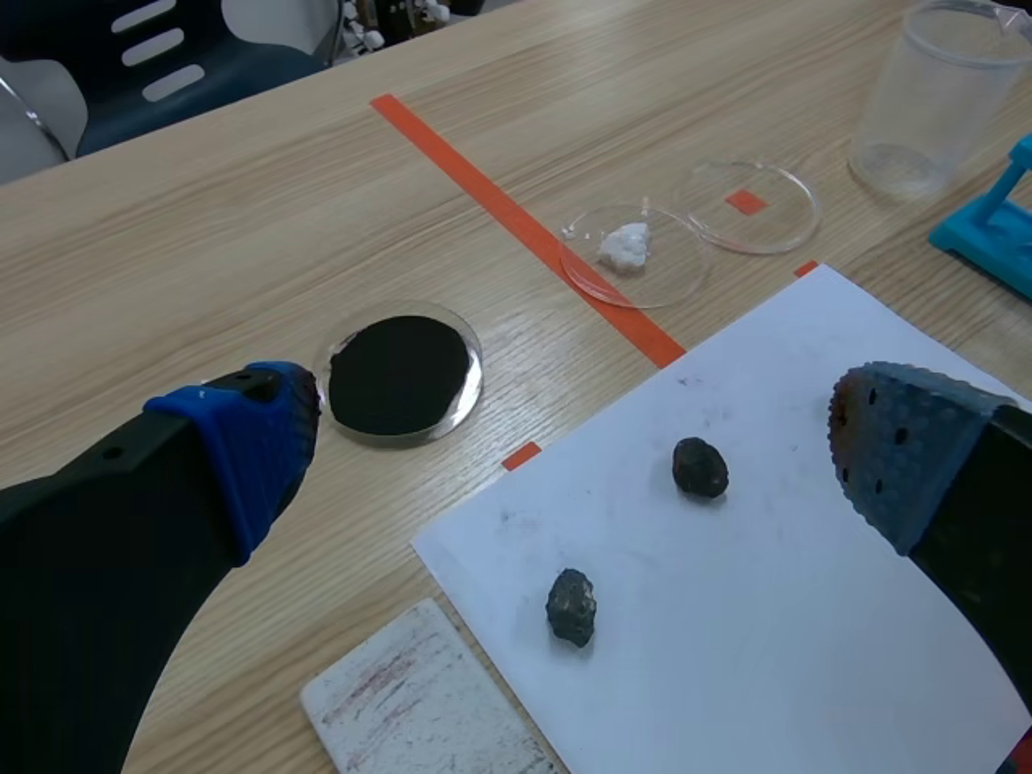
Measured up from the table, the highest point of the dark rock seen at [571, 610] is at 2 centimetres.
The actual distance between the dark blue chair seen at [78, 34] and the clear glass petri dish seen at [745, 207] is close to 107 centimetres.
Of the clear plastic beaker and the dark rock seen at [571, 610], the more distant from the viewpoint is the clear plastic beaker.
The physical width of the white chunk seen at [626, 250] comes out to 3 centimetres.
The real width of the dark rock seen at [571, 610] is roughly 2 centimetres.
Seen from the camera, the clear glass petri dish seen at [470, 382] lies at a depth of 33 centimetres.
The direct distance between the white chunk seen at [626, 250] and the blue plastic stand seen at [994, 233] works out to 22 centimetres.
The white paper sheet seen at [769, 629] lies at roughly 26 centimetres from the camera.
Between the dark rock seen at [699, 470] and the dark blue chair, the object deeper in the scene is the dark blue chair.
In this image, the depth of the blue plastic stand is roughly 38 centimetres.
